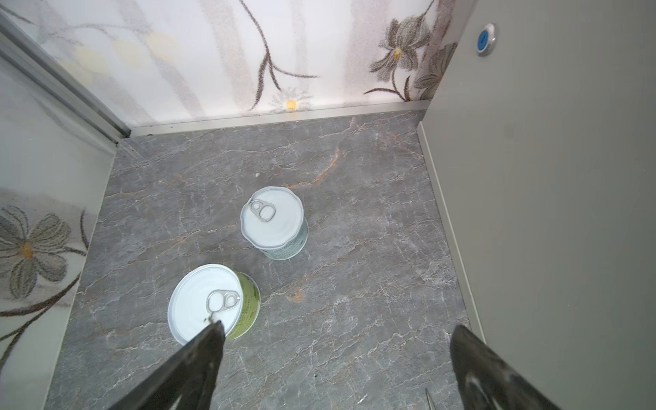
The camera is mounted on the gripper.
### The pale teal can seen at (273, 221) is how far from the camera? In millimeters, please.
The camera is 274 mm from the pale teal can seen at (273, 221).

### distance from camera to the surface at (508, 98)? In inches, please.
About 8.2 in.

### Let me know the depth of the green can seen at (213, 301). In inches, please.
Maybe 9.4 in.

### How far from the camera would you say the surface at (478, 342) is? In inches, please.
3.2 in, roughly.

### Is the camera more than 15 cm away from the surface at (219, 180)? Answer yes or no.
Yes

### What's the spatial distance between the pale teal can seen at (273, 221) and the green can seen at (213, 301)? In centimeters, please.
I get 10.0 cm.

